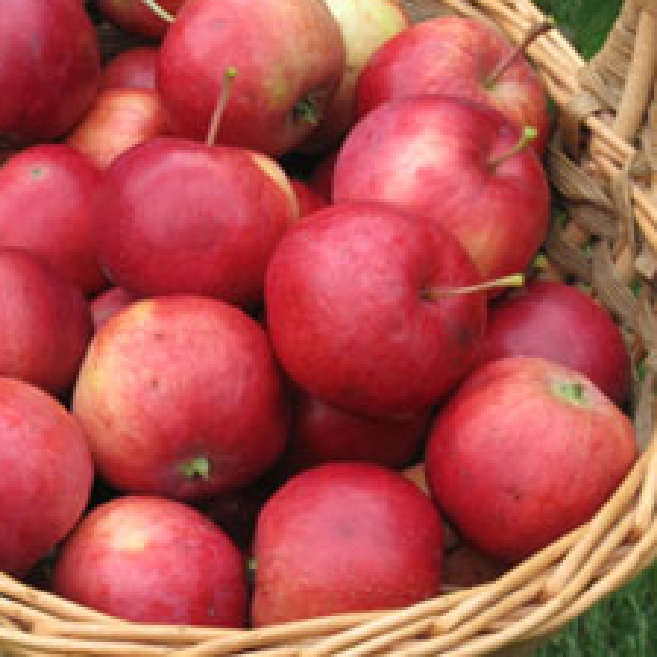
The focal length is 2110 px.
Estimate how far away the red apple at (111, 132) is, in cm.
79.7
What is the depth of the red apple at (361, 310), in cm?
65.1
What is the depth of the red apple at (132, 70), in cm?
83.3
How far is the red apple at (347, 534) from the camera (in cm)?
63.4
